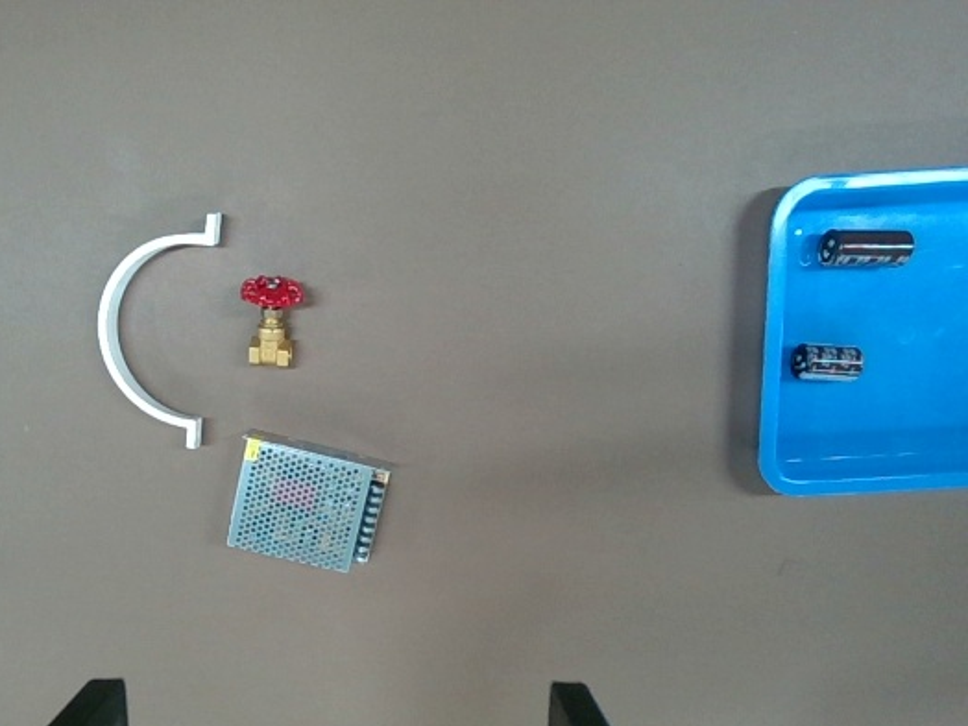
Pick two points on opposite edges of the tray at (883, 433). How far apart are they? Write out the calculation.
Real span ≈ 26.3 cm
Opposite edges: (863, 174), (863, 492)
Apparent span = 492 - 174 = 318 px
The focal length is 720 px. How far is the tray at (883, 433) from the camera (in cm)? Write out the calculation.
Distance = focal length · real span / apparent span = 720 · 26.3 / 318 = 59.5 cm
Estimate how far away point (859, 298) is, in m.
0.610
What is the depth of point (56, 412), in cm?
63.7
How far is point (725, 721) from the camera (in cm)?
69.6
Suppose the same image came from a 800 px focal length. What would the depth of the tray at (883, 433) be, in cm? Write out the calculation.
Distance = focal length · real span / apparent span = 800 · 26.3 / 318 = 66.2 cm
